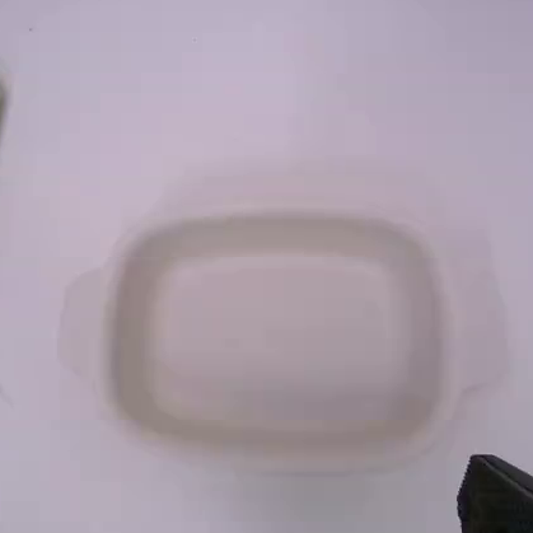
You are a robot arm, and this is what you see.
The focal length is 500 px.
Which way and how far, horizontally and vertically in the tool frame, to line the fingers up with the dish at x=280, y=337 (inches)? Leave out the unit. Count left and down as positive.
-1.3, 3.2
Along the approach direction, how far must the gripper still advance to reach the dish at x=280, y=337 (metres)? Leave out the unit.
0.197
